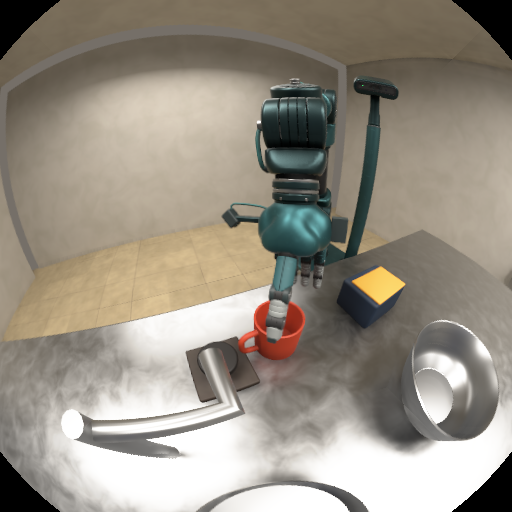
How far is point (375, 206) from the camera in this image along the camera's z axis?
289.7cm

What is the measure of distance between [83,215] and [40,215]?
89.5 cm

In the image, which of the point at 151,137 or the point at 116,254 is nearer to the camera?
the point at 151,137

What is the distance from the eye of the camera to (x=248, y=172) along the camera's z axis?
296.9cm

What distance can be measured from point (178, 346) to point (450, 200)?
3.221 m

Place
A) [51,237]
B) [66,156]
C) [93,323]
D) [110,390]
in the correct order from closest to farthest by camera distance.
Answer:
1. [110,390]
2. [93,323]
3. [66,156]
4. [51,237]

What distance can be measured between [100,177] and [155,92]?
4.655 feet

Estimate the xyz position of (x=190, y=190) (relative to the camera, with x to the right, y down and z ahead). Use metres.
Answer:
(-0.994, -0.994, 2.720)

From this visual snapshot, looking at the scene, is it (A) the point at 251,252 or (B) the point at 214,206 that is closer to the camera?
(A) the point at 251,252

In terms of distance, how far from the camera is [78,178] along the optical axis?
179.2 centimetres

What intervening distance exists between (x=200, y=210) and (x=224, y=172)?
0.712 meters

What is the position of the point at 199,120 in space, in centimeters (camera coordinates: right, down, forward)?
(-80.8, -193.9, 222.7)

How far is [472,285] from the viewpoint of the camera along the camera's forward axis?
464mm

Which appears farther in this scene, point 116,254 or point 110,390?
point 116,254

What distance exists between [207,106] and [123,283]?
2.608 m

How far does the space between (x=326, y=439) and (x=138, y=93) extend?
3.344 meters

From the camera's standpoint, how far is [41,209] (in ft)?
5.264

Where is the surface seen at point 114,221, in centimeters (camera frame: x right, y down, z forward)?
(-215.2, -52.5, 237.7)

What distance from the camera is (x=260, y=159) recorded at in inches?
8.72

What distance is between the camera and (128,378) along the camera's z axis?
0.872ft

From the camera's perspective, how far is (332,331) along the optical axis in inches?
15.23

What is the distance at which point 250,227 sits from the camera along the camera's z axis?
309.0cm

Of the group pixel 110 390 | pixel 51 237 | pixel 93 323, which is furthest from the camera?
pixel 51 237
